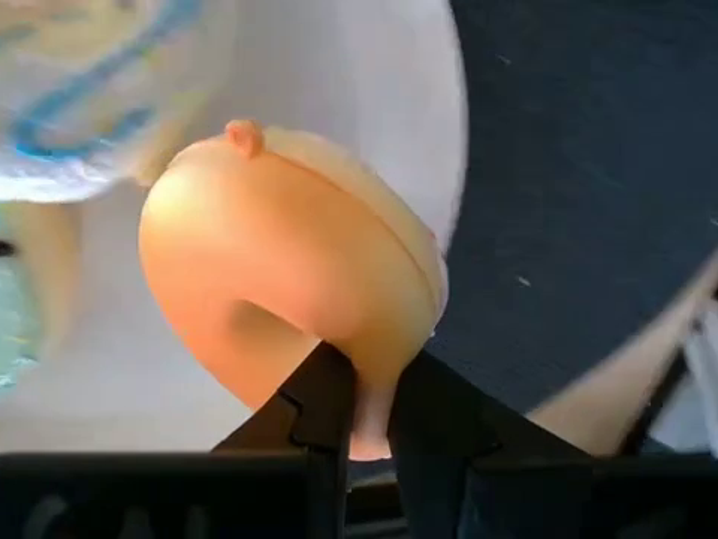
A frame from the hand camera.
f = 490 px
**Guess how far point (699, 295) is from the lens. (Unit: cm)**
24.7 cm

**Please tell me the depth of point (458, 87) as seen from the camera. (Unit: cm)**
14.4 cm

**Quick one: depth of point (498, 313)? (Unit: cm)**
21.0 cm

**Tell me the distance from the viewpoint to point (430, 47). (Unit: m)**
0.137 m

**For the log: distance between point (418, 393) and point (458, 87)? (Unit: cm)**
10.0 cm

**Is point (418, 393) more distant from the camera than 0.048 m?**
yes

